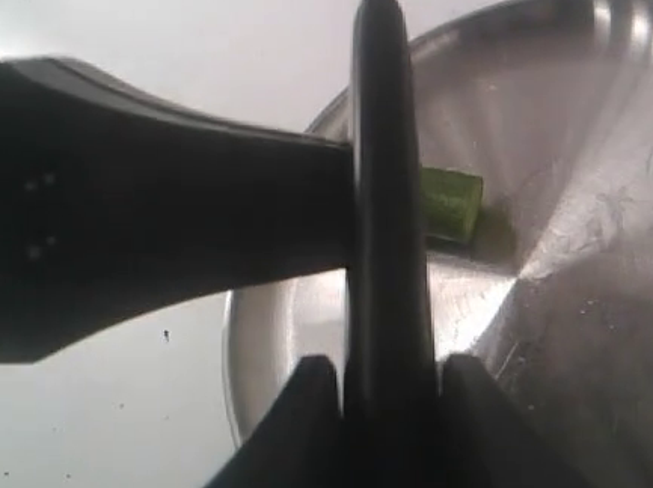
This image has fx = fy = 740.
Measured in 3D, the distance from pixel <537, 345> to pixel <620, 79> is 0.120 m.
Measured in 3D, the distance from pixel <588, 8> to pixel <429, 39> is 0.074 m.
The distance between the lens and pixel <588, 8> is 0.317 m.
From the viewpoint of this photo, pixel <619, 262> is 0.276 m away.
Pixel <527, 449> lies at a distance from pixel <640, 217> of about 0.221 m.
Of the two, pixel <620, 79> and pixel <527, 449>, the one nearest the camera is pixel <527, 449>.
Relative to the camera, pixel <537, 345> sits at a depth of 0.279 m.
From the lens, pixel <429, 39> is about 0.351 m away.
